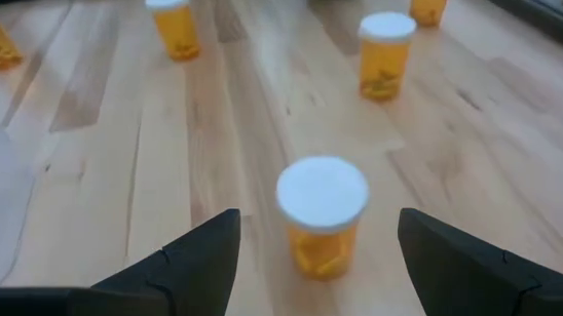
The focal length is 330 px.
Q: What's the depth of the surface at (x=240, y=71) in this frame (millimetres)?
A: The camera is 367 millimetres from the surface at (x=240, y=71).
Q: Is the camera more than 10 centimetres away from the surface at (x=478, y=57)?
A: Yes
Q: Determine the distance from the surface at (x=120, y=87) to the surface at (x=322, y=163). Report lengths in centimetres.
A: They're about 28.8 centimetres apart.
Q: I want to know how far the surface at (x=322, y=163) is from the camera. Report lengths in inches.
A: Somewhere near 6.8 inches.
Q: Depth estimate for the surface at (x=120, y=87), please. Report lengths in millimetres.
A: 367 millimetres, roughly.
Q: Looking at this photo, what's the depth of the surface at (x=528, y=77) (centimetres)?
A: Roughly 31.6 centimetres from the viewpoint.
